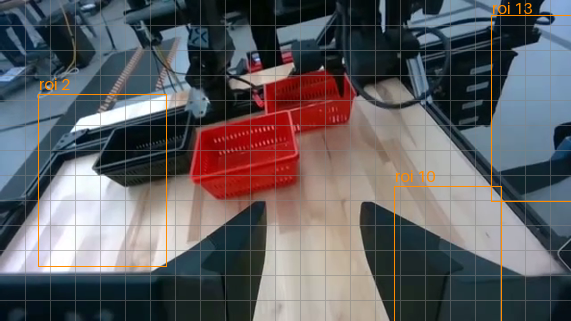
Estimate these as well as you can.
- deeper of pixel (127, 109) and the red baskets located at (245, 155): pixel (127, 109)
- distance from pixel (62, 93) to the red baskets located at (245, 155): 396cm
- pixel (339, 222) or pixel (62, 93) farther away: pixel (62, 93)
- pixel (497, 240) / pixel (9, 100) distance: 504cm
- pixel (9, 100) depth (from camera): 359cm
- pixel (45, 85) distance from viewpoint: 372cm
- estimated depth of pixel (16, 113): 323cm
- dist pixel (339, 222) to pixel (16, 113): 430cm
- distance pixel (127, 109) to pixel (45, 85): 417cm
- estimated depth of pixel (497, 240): 31cm
